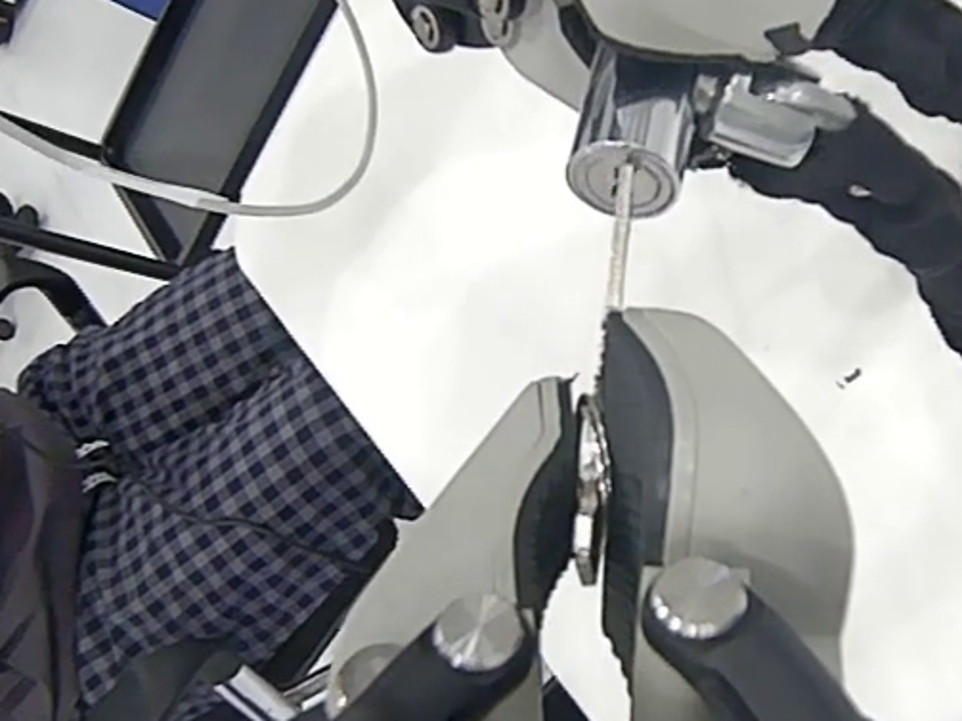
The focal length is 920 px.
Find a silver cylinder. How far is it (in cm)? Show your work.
Location: (639, 109)
Edge pixels: (577, 125), (691, 152)
Size in the image = √((691 − 577)² + (152 − 125)²) = 117 px
Real size ≈ 1.8 cm
Depth = focal length × real size ÷ size in the image = 920 × 1.8 ÷ 117 = 14.2 cm
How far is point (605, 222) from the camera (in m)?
0.491
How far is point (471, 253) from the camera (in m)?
0.546
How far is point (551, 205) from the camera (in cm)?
51.5
